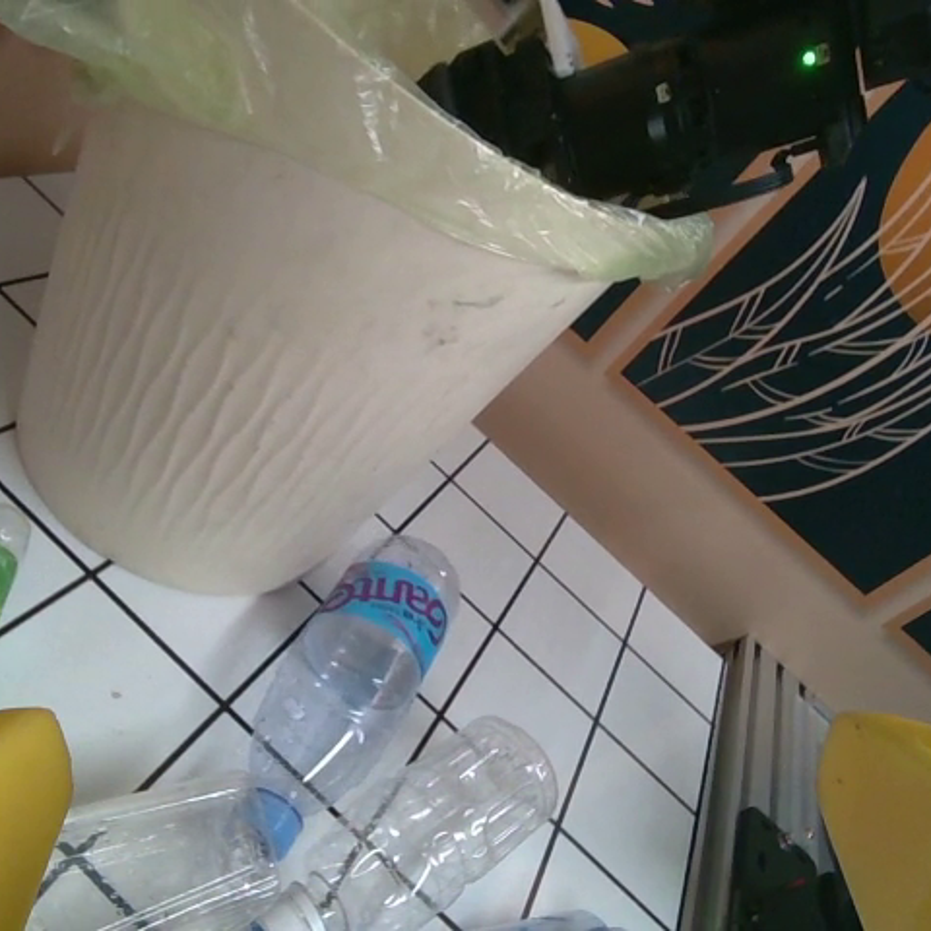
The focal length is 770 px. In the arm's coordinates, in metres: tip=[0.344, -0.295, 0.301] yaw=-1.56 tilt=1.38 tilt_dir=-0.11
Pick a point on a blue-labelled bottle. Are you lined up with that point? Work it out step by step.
Blue-labelled bottle: at (369, 660)
Where the gripper would land if lowered straight down: below the image
Error right in the image ≈ 0.100 m
Error up in the image ≈ 0.191 m
Image right, in the arm's axes = (cos(yaw), sin(yaw)) = (cos(-1.56), sin(-1.56)) = (0.011, -1.000)
Image up, in the arm's axes = (-sin(yaw), cos(yaw)) = (1.000, 0.011)
Move = error right · image right + error up · image up = 0.100 · (0.011, -1.000) + 0.191 · (1.000, 0.011) = (0.192, -0.098) m
New position = tip + move = (0.344, -0.295) + (0.192, -0.098) = (0.536, -0.393) m
Length of the move = √(0.192² + (-0.098)²) = 0.216 m
Lined up (within 0.02 m)? 0.216 ≥ 0.02, so no
